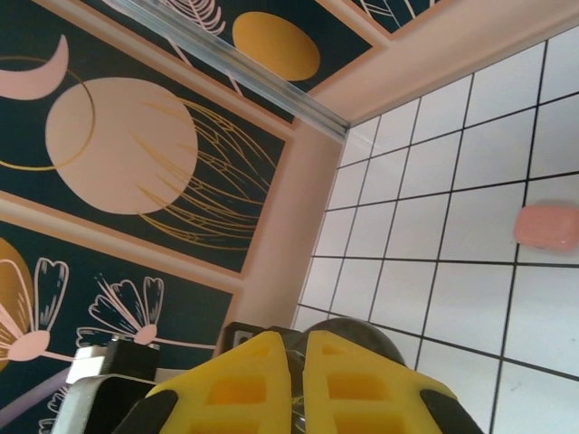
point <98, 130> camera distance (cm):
62.2
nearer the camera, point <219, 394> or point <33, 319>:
point <219, 394>
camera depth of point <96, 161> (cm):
61.8
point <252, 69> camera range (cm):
74.5
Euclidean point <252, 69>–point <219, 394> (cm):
76.3
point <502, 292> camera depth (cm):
38.2
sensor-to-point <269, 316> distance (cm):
74.9
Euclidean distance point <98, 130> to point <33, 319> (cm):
32.9
